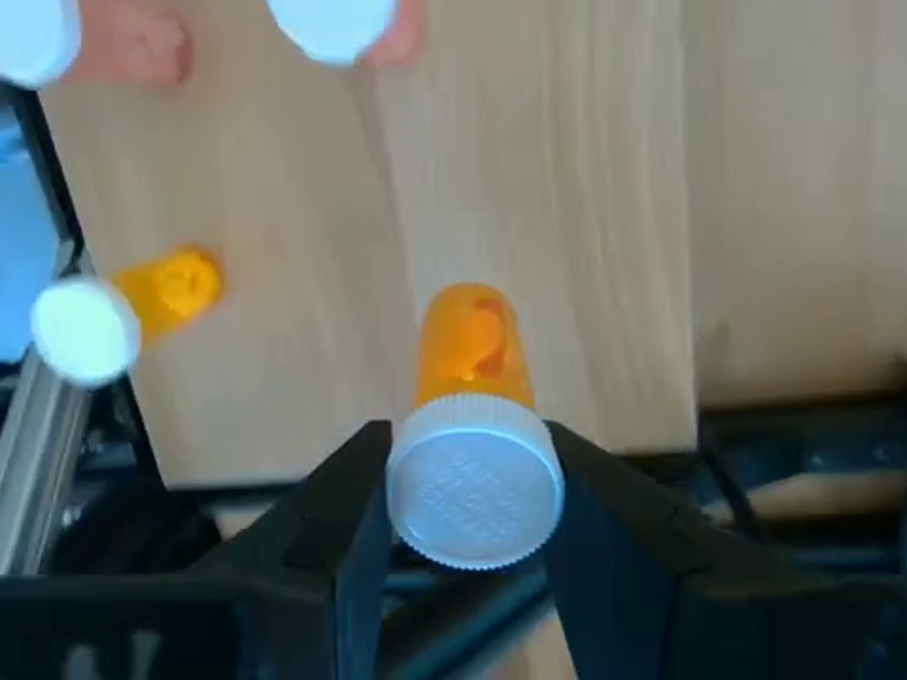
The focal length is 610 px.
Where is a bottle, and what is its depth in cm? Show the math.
Pixel: (475, 480)
Edge pixels: (392, 451), (533, 409)
Apparent size = √((533 - 392)² + (451 - 409)²) = 147 px
Physical size ≈ 2.2 cm
Distance = focal length · physical size / apparent size = 610 · 2.2 / 147 = 9.1 cm
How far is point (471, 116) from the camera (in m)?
0.172
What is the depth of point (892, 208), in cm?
19.8
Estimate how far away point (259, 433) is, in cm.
22.1
